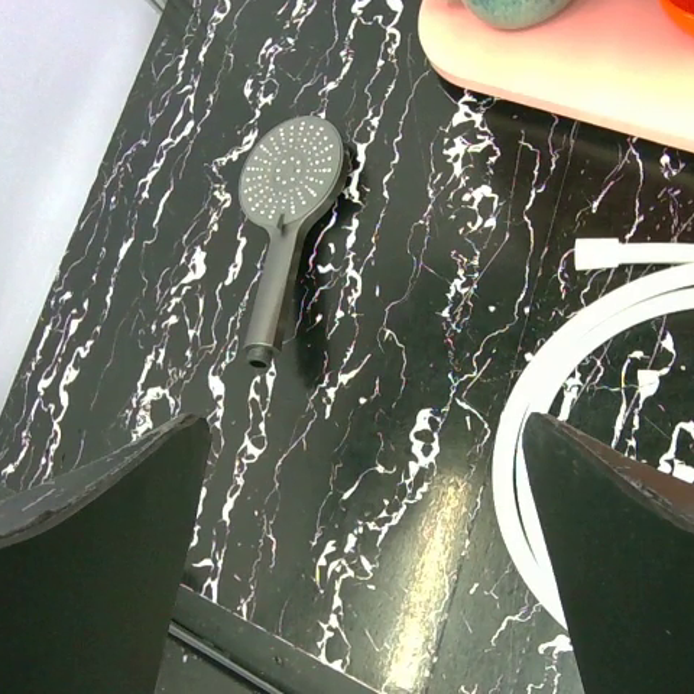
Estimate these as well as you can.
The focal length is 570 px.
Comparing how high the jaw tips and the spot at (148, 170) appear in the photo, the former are lower.
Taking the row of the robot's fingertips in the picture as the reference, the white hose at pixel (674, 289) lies above it.
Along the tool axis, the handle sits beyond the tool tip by 315 millimeters.
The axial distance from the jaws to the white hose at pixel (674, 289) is 184 millimeters.
